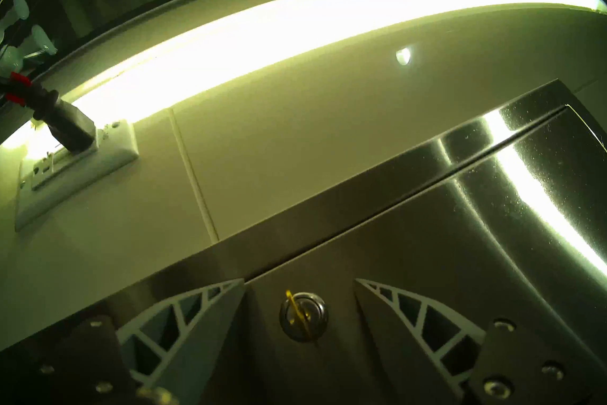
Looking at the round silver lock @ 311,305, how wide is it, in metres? 0.022
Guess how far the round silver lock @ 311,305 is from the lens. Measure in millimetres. 118
